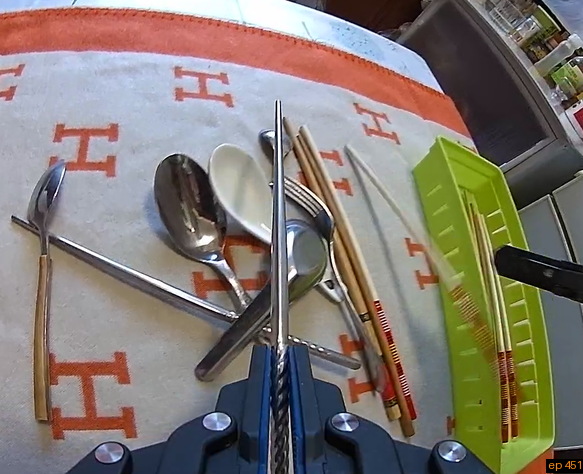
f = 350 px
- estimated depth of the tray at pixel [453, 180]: 0.270 m
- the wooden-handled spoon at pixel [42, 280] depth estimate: 0.146 m
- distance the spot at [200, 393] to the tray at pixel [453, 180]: 0.252 m
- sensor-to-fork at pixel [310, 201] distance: 0.244 m
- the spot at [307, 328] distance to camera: 0.207 m
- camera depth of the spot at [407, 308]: 0.252 m
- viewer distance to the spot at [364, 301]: 0.231 m
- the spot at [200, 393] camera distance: 0.164 m
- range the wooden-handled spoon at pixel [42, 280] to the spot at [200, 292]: 0.090 m
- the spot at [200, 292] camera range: 0.188 m
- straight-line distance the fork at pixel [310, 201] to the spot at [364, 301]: 0.079 m
